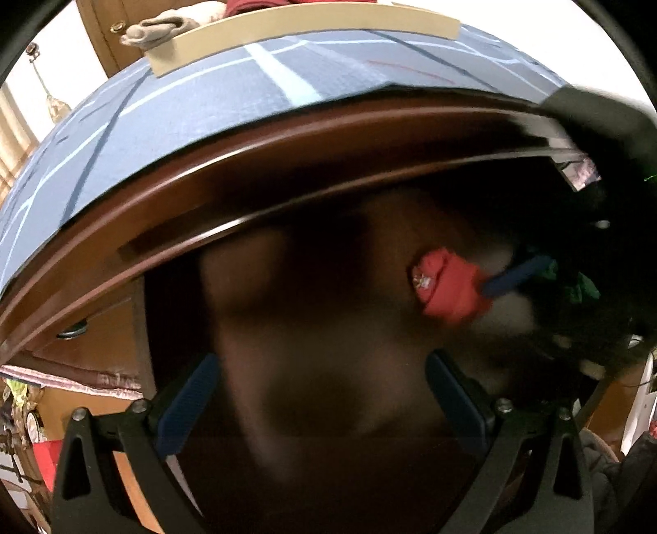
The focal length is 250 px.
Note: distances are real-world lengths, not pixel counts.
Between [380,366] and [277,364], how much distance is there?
0.08 m

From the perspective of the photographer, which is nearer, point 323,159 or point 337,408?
point 323,159

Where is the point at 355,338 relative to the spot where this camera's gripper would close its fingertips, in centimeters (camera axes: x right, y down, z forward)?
(2.5, 0.8, 5.1)

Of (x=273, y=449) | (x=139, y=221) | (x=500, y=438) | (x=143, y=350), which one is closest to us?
(x=500, y=438)

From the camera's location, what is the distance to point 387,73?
86 millimetres

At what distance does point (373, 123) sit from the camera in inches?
3.33

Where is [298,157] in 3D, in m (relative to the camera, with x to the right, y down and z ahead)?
(-0.009, -0.049, 0.091)

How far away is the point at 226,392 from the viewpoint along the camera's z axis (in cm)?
16.7

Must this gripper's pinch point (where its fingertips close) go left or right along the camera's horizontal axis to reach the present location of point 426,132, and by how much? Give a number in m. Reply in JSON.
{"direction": "right", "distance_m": 0.051}

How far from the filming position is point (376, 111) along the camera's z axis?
0.267ft

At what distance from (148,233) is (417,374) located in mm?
194

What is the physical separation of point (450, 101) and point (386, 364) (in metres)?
0.17

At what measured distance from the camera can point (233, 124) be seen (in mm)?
72

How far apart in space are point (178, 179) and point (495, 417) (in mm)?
133

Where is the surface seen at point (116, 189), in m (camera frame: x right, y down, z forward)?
(-0.081, -0.036, 0.069)

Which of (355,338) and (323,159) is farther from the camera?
(355,338)

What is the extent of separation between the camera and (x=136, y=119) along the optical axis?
0.09m

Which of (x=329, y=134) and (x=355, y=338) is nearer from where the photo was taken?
(x=329, y=134)

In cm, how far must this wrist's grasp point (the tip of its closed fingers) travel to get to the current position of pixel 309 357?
5.2

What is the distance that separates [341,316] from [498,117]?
0.18 m

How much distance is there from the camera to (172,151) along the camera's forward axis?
0.229 ft

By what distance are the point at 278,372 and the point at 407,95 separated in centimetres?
18.7

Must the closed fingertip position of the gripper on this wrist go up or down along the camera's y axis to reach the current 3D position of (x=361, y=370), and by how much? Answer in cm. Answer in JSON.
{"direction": "down", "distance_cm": 3.0}

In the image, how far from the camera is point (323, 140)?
0.09 metres

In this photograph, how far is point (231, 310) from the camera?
0.637 ft

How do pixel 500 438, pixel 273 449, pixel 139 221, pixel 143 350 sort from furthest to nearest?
1. pixel 273 449
2. pixel 143 350
3. pixel 139 221
4. pixel 500 438

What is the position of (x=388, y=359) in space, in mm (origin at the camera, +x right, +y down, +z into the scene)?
(49, 58, 174)
